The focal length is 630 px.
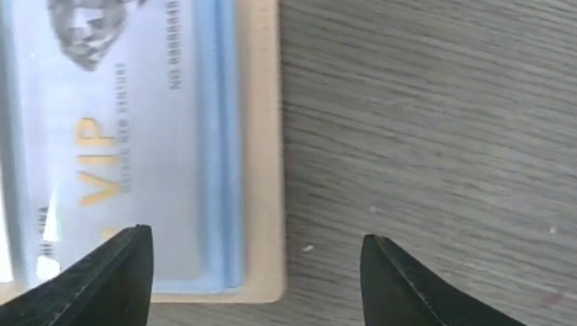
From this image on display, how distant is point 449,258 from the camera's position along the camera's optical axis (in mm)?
200

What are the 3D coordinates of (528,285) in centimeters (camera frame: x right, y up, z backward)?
(7.6, -3.9, -20.2)

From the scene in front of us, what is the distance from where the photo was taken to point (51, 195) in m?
0.189

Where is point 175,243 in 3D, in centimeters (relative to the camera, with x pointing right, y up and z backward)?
(-3.5, -2.5, -19.3)

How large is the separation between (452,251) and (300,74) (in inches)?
2.87

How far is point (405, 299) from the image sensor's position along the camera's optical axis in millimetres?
103

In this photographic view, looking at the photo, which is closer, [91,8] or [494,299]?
[91,8]

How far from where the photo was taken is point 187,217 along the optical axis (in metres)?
0.192

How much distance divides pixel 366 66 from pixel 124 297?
0.106 m

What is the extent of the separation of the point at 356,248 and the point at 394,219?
1.5cm

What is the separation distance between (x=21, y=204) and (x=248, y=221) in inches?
2.76

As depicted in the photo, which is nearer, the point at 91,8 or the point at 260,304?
the point at 91,8

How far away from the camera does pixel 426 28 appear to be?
7.52 inches

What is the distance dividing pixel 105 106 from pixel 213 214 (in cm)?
4.6

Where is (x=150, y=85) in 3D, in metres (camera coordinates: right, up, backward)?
(-0.041, 0.023, -0.186)

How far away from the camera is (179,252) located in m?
0.194

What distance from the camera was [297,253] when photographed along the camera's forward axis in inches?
7.88

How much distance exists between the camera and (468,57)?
192 millimetres

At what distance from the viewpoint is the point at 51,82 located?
7.29 inches
